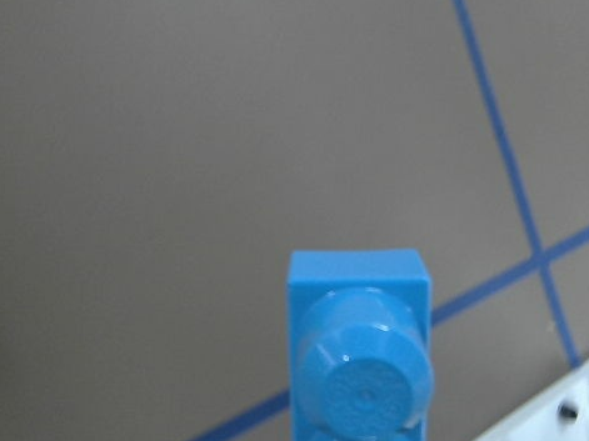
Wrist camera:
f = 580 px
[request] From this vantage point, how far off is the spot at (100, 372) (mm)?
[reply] 293
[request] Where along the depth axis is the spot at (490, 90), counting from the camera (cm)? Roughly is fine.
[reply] 40
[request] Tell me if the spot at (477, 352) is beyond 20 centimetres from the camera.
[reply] Yes.
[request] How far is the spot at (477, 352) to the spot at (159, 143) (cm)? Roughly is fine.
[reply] 24
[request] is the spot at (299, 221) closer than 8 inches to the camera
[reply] No.
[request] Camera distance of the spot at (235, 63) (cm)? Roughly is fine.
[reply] 33
